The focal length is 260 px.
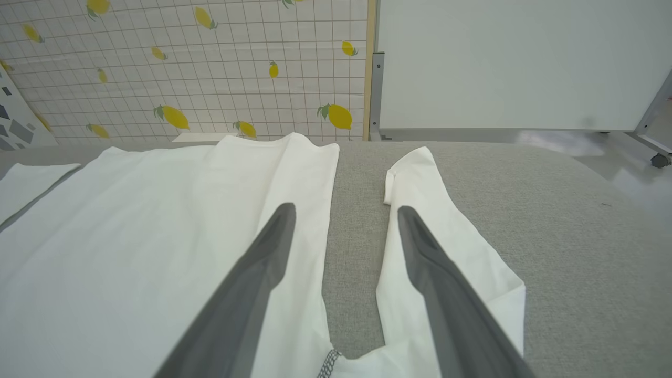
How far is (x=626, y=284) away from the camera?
0.204 m

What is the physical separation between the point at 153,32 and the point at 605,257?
3.564 ft

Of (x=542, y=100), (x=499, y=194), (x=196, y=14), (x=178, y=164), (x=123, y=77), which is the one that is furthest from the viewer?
(x=542, y=100)

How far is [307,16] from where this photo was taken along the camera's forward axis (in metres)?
0.711

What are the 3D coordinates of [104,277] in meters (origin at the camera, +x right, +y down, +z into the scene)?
(-0.194, 0.074, 0.209)

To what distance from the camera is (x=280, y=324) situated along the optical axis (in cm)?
18.1

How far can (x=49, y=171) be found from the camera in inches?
13.62

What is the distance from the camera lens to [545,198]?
0.293m

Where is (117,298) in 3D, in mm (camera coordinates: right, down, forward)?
(-170, 86, 195)

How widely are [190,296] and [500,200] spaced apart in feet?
1.034

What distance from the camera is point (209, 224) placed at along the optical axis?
0.254 m

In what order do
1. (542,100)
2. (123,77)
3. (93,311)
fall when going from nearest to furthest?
(93,311) → (123,77) → (542,100)

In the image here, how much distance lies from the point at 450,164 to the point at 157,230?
0.349 m

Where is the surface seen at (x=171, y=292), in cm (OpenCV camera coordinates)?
(-12.9, 8.1, 19.9)

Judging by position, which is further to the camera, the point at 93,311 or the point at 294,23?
the point at 294,23

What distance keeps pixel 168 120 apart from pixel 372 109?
760mm

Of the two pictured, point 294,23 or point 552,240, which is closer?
point 552,240

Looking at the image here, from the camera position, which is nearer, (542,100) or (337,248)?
(337,248)

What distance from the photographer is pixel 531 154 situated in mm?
386

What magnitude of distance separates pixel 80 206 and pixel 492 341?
0.391 metres

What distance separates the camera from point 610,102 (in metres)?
0.975

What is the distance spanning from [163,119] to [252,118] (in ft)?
1.104

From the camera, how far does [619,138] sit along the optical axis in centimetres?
115.5
